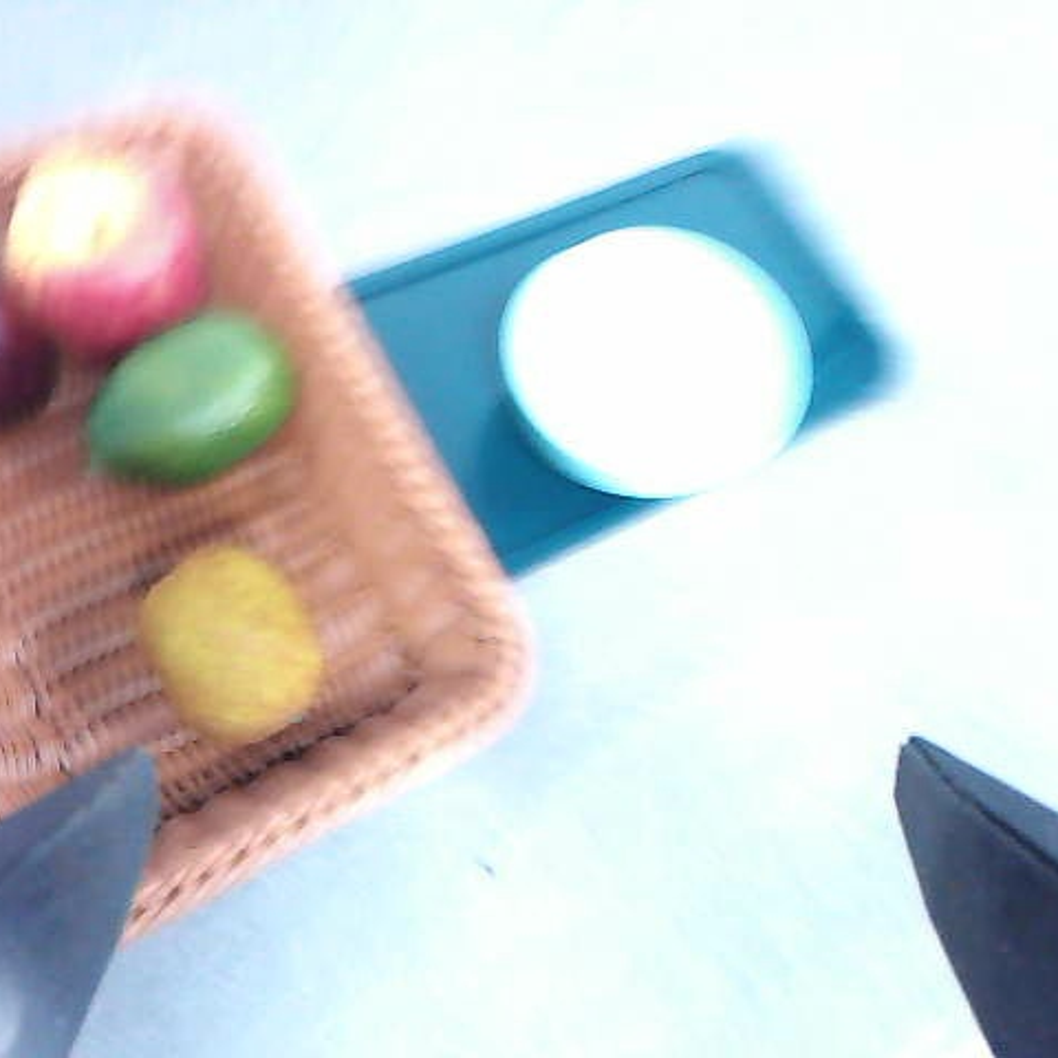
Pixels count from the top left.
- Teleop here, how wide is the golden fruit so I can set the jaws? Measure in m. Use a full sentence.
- Width-wise, the golden fruit comes in at 0.054 meters.
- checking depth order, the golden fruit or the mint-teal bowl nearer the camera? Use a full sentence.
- Between the golden fruit and the mint-teal bowl, the one closer to the camera is the golden fruit.
